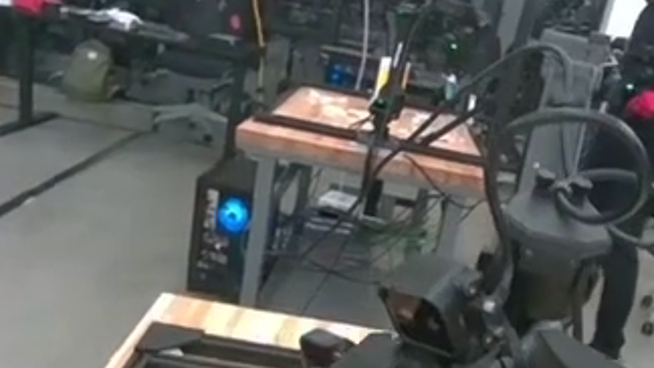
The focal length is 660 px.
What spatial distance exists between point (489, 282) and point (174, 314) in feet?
1.777

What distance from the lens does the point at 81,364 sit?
212.4 centimetres

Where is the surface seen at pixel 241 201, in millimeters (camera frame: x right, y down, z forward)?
(-309, 69, 2496)

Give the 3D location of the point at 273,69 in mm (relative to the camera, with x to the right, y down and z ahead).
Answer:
(-326, -725, 4386)

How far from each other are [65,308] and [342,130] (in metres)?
1.216

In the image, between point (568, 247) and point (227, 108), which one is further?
point (227, 108)

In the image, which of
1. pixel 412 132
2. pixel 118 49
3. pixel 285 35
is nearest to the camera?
pixel 412 132

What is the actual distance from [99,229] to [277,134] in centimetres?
156.8

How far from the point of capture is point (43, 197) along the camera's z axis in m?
3.396

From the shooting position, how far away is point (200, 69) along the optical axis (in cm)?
458.2

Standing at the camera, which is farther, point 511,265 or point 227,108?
point 227,108

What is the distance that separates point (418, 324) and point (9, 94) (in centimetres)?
477.0

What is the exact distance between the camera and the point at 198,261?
103.01 inches

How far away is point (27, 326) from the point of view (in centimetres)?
228.8

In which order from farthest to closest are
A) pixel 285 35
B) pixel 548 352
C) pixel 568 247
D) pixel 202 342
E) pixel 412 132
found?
pixel 285 35, pixel 412 132, pixel 202 342, pixel 568 247, pixel 548 352

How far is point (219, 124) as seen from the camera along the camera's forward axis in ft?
15.509

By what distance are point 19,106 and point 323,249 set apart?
8.842 feet

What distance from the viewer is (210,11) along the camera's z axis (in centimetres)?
444.3

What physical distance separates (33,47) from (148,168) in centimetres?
116.5

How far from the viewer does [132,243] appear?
3.034 meters

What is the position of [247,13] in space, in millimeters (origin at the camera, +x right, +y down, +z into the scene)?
(-495, -1092, 4453)

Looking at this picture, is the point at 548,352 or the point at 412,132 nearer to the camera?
the point at 548,352

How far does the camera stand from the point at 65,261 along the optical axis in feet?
9.099
